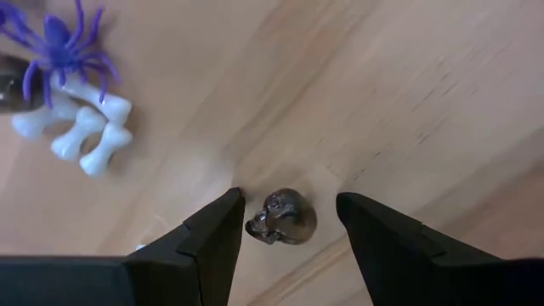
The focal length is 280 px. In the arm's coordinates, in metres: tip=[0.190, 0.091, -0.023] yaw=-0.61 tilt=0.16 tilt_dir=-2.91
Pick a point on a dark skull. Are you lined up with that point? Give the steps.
Dark skull: pixel (282, 216)
Spot straight below the gripper: (299, 203)
Gap right in the image ≈ -0.006 m
Gap up in the image ≈ 0.001 m
Image right, in the arm's axes = (cos(yaw), sin(yaw)) = (cos(-0.61), sin(-0.61)) = (0.820, -0.573)
Image up, in the arm's axes = (-sin(yaw), cos(yaw)) = (0.573, 0.820)
Move = gap right × image right + gap up × image up = -0.006 × (0.820, -0.573) + 0.001 × (0.573, 0.820) = (-0.004, 0.004) m
New position = tip + move = (0.190, 0.091) + (-0.004, 0.004) = (0.186, 0.095) m
Length of the move = √((-0.004)² + 0.004²) = 0.006 m
Lined up (within 0.02 m)? 0.006 < 0.02, so yes
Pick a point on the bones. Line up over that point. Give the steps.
Bones: pixel (81, 127)
Spot straight below the gripper: (299, 203)
Gap right in the image ≈ -0.071 m
Gap up in the image ≈ 0.034 m
Image right, in the arm's axes = (cos(yaw), sin(yaw)) = (cos(-0.61), sin(-0.61)) = (0.820, -0.573)
Image up, in the arm's axes = (-sin(yaw), cos(yaw)) = (0.573, 0.820)
Move = gap right × image right + gap up × image up = -0.071 × (0.820, -0.573) + 0.034 × (0.573, 0.820) = (-0.039, 0.069) m
New position = tip + move = (0.190, 0.091) + (-0.039, 0.069) = (0.151, 0.160) m
Length of the move = √((-0.039)² + 0.069²) = 0.079 m
Already lined up (within 0.02 m)? 0.079 ≥ 0.02, so no
